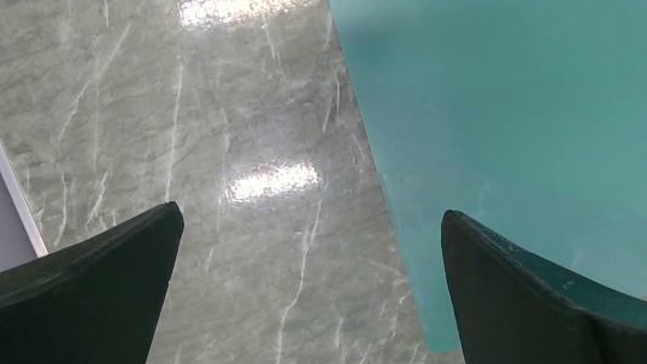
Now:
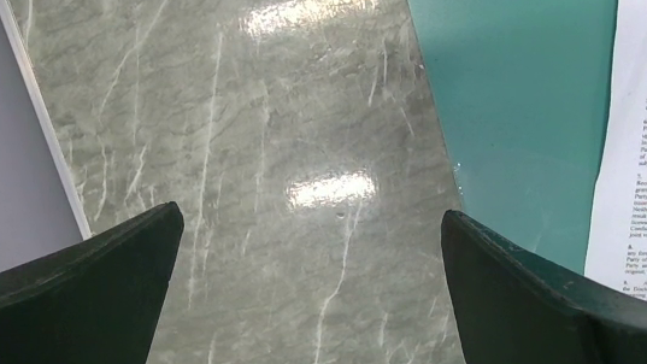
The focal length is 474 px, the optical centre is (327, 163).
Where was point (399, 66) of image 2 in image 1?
[350, 97]
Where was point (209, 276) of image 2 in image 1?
[173, 293]
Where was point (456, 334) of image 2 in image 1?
[404, 332]
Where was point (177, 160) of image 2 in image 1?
[139, 185]
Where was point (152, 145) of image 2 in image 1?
[113, 171]
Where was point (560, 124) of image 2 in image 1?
[491, 146]
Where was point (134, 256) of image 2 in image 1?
on the gripper
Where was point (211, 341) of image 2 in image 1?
[176, 354]
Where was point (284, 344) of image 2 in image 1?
[247, 351]
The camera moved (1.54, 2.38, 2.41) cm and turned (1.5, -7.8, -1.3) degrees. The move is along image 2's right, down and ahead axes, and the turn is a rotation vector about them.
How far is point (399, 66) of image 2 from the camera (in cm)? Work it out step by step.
In image 1: (350, 97)
Lens distortion: small
Without the rotation = (350, 97) rotated by (-1.5, 7.8, 1.3) degrees = (417, 110)
Disparity in y = 110 − 66 = 44 px
Pixels from centre = 110 − 163 = -53 px
Depth = (focal length × move down − pixels from centre × move ahead) ÷ disparity = (474 × 2.38 − (-53) × 2.41) ÷ 44 = (1128.12 − (-127.73)) ÷ 44 = 1255.85 ÷ 44 = 28.5 cm
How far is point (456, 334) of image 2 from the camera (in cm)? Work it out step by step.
In image 1: (404, 332)
Lens distortion: small
Without the rotation = (404, 332) rotated by (-1.5, 7.8, 1.3) degrees = (469, 354)
Disparity in y = 354 − 334 = 20 px
Pixels from centre = 354 − 163 = 191 px
Depth = (focal length × move down − pixels from centre × move ahead) ÷ disparity = (474 × 2.38 − 191 × 2.41) ÷ 20 = (1128.12 − 460.31) ÷ 20 = 667.81 ÷ 20 = 33.4 cm
